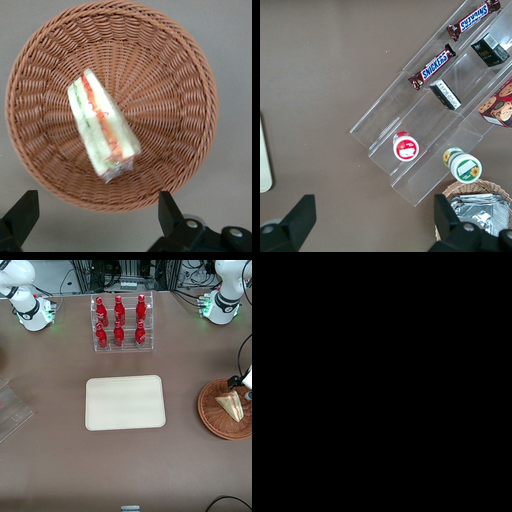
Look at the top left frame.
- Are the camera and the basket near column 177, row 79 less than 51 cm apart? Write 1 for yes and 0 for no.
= 1
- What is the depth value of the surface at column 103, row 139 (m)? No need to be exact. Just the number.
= 0.22
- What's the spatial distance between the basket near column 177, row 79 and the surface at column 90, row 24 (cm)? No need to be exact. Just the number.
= 15
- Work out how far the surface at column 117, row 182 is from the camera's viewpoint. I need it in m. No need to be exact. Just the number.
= 0.33
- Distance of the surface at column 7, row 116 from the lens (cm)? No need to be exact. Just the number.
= 28
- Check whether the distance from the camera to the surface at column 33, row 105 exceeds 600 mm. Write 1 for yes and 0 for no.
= 0
